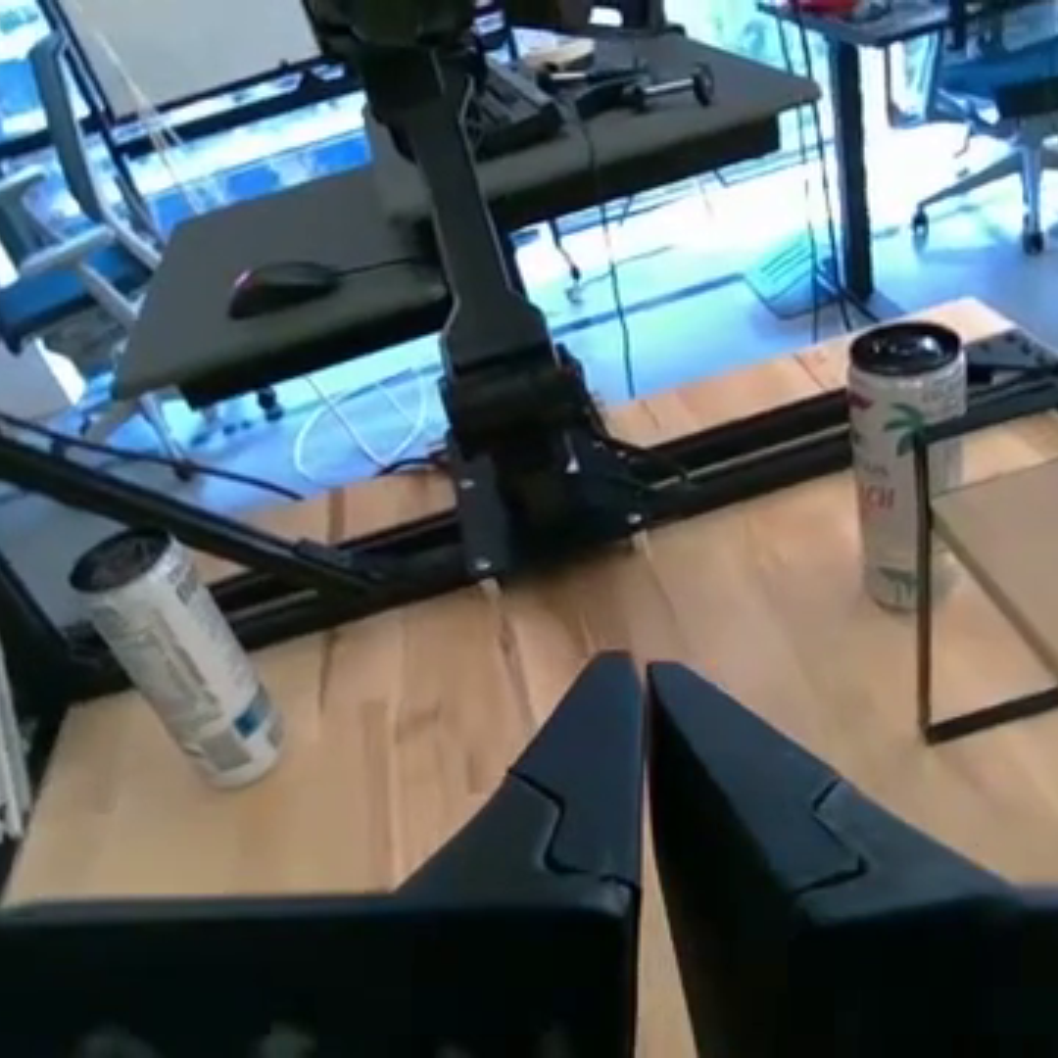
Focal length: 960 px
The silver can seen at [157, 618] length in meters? approximately 0.161m
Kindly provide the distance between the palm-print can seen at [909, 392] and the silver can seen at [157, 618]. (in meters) approximately 0.393m
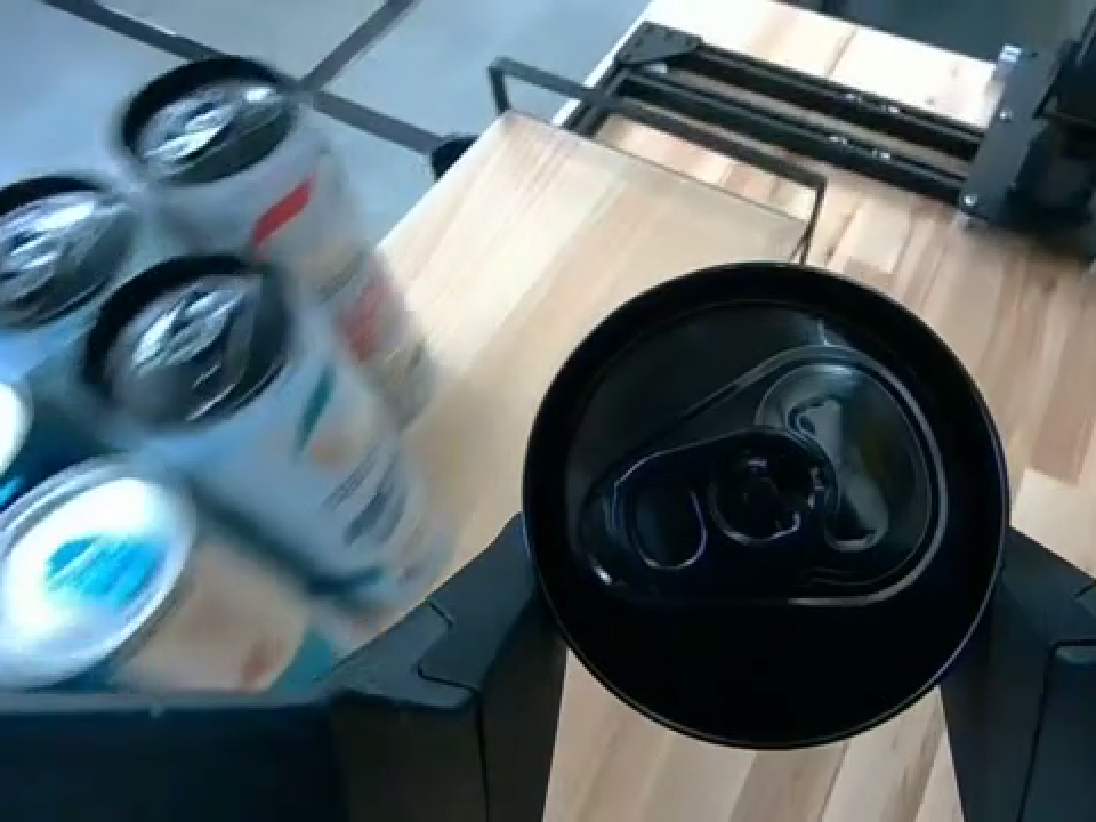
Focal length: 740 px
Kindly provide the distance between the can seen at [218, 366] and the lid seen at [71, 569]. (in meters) approximately 0.059m
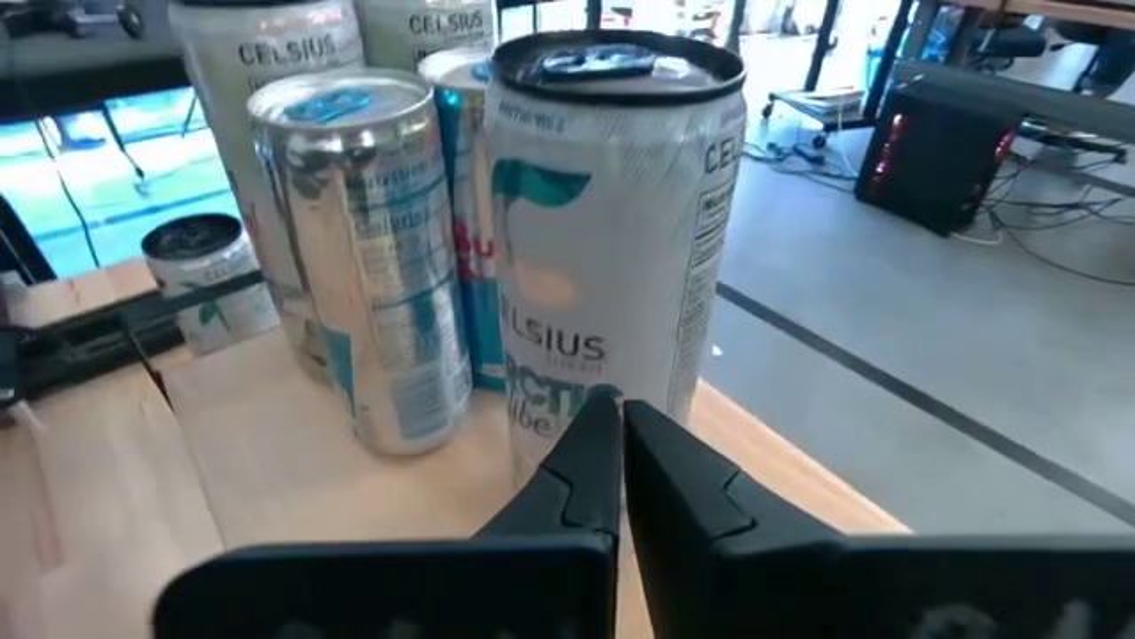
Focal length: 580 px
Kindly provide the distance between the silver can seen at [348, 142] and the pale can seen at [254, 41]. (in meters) approximately 0.054m
